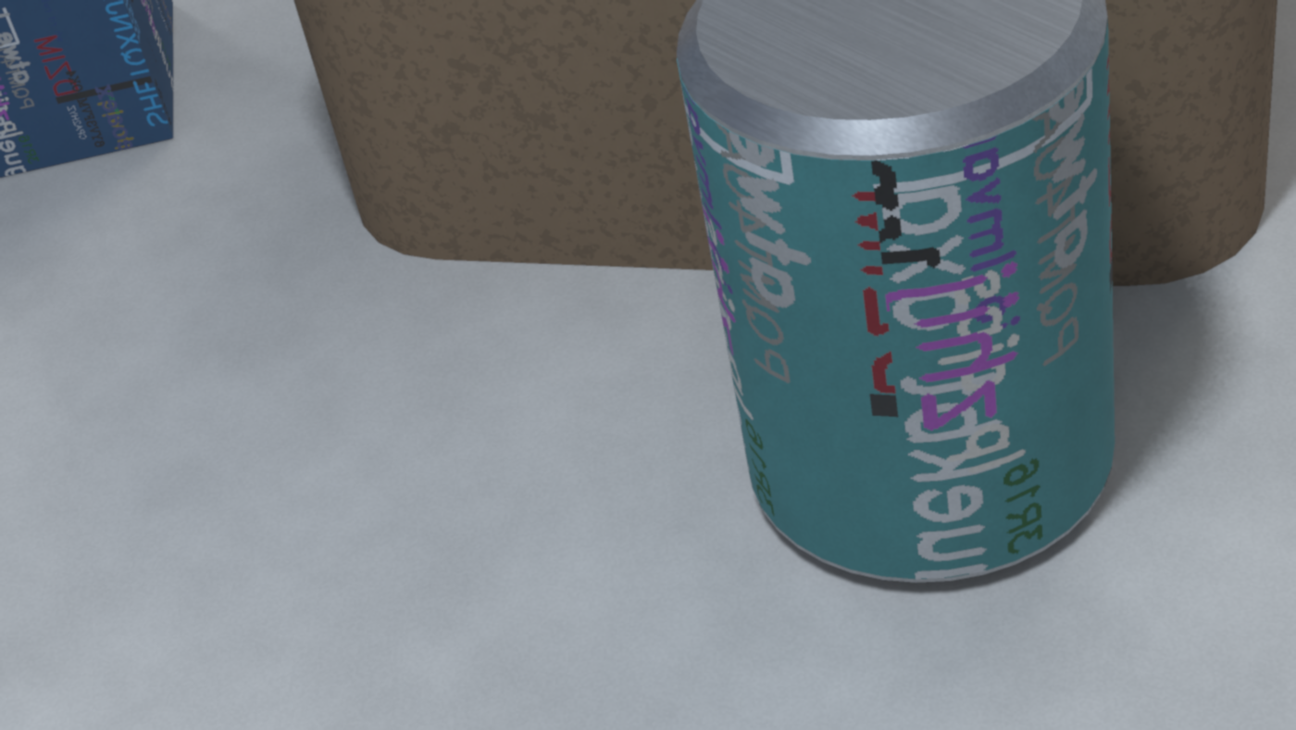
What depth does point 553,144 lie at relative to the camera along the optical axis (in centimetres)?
48.6

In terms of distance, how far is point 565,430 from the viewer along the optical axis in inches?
18.40

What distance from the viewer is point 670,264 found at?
1.646ft

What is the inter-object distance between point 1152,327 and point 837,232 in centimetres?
12.9

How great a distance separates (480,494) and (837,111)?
0.14m

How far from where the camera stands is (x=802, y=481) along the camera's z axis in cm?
40.9

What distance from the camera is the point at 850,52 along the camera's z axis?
362 millimetres

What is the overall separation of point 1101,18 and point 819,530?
0.369 ft

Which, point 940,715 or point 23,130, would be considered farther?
point 23,130

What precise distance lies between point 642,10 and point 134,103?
0.17 meters

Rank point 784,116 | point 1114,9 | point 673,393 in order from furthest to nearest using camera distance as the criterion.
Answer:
point 673,393 > point 1114,9 > point 784,116

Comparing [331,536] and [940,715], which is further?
[331,536]

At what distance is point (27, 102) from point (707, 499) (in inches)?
9.00

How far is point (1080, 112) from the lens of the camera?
0.36 m

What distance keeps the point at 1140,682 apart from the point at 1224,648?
0.057ft

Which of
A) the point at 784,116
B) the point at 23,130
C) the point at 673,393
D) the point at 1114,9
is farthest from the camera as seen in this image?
the point at 23,130

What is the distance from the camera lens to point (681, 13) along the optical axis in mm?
453

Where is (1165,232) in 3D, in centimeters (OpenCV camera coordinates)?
(11.1, -2.8, 46.3)

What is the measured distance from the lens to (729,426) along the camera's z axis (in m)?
0.46

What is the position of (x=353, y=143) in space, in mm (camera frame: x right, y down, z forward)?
(-69, -52, 506)

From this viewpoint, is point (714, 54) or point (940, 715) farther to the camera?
point (940, 715)

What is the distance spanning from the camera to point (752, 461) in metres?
0.43

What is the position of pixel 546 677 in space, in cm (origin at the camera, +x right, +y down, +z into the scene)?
(-1.9, 6.0, 41.6)
